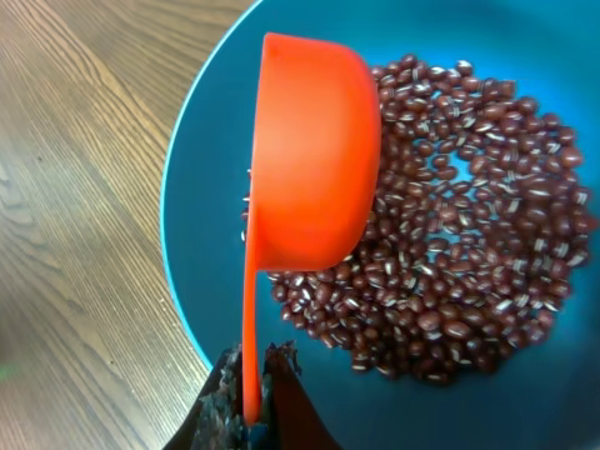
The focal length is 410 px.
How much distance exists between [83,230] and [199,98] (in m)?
0.233

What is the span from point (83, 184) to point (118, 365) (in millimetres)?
158

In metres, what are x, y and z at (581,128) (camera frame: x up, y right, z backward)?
(0.034, 0.098, -0.149)

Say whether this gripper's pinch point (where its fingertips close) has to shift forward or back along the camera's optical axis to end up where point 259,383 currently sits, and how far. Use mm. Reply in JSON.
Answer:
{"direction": "back", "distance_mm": 23}

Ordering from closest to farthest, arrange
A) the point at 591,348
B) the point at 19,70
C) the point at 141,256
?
1. the point at 591,348
2. the point at 141,256
3. the point at 19,70

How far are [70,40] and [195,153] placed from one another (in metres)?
0.308

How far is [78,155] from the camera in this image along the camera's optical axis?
0.348 metres

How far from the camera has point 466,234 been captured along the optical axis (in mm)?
164

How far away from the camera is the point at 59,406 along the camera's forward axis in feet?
1.070

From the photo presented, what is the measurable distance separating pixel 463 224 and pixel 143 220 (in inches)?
9.13

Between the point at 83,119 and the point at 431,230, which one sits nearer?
the point at 431,230

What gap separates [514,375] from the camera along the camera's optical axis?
0.461 feet

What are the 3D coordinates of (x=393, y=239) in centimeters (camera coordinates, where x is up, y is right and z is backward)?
(-0.6, 3.8, -17.0)

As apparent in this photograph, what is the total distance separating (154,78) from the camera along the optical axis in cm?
31.5

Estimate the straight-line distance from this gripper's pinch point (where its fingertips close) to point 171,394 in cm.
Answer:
21.6

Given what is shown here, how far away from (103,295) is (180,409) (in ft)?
0.371

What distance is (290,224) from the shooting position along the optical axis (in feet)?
0.296

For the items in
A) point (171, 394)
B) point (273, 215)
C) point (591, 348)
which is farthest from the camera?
point (171, 394)

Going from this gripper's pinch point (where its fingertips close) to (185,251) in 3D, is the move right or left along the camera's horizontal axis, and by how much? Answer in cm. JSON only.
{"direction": "left", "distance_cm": 3.8}

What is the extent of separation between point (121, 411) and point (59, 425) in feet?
0.261

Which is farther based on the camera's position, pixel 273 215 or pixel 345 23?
pixel 345 23

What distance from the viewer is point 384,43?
0.178m

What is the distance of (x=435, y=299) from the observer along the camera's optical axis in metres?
0.160

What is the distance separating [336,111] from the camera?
0.287 ft

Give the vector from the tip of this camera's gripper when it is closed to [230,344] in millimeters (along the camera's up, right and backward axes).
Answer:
(-11, -18, -57)

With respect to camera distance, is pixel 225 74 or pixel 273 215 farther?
pixel 225 74

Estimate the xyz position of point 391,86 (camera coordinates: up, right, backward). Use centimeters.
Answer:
(6.1, 4.0, -18.2)
